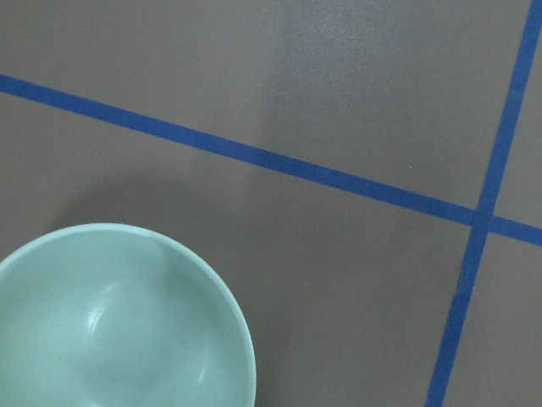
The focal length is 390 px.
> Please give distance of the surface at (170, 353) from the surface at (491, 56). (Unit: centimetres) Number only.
25.7
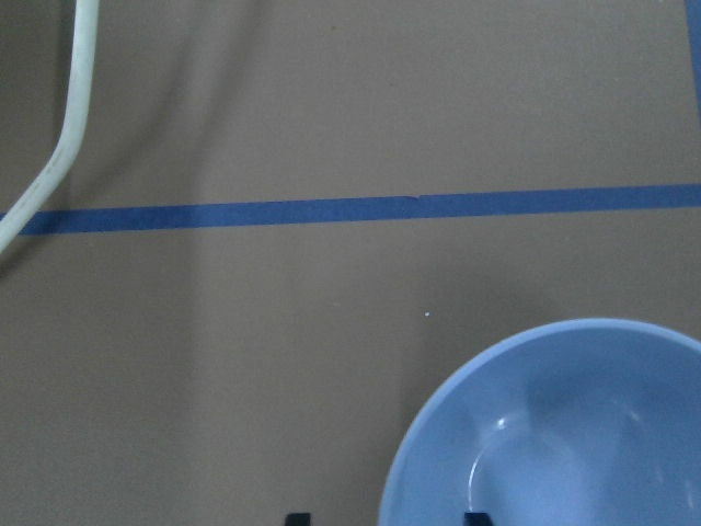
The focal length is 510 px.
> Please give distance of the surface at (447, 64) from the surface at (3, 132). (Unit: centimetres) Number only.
19.2
